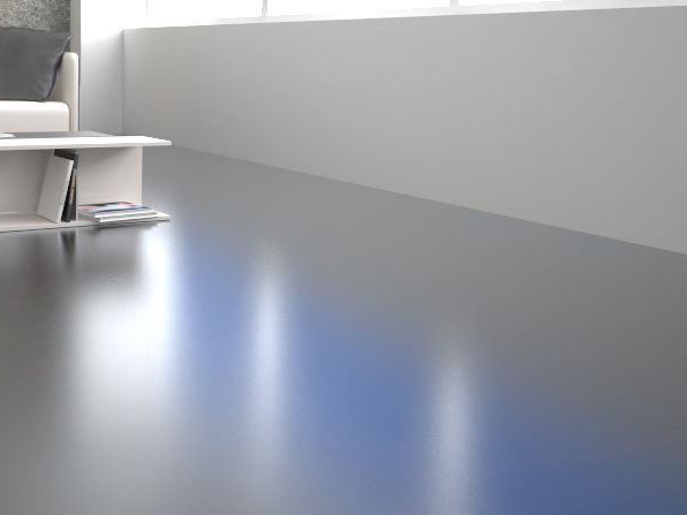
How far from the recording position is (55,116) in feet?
18.2

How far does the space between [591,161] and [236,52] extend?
308cm

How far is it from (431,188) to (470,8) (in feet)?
2.89

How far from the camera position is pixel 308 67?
18.7 feet

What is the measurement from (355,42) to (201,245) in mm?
2141

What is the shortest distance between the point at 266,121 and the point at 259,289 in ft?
11.1

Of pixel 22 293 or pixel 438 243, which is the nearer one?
pixel 22 293

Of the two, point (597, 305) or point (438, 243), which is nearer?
point (597, 305)

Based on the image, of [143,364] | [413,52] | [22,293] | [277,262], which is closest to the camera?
[143,364]

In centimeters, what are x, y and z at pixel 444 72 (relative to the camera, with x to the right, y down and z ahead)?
(47, -86, 468)

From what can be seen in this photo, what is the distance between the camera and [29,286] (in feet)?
9.31

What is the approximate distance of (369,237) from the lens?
378 cm

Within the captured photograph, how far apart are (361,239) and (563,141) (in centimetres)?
97

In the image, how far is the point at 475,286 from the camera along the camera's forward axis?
3.04m

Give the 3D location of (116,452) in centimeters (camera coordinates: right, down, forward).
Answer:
(-38, 32, 171)

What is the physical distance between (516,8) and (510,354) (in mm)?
2583

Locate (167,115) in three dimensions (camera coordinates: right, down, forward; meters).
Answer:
(-1.31, -1.05, 7.42)

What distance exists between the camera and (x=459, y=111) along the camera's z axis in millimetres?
4617

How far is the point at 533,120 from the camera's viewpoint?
13.9ft

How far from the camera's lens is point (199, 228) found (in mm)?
3860

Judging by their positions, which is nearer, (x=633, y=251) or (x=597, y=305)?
(x=597, y=305)

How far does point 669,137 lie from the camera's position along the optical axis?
3668mm

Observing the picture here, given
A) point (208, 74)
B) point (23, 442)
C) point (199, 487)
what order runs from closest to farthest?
point (199, 487)
point (23, 442)
point (208, 74)
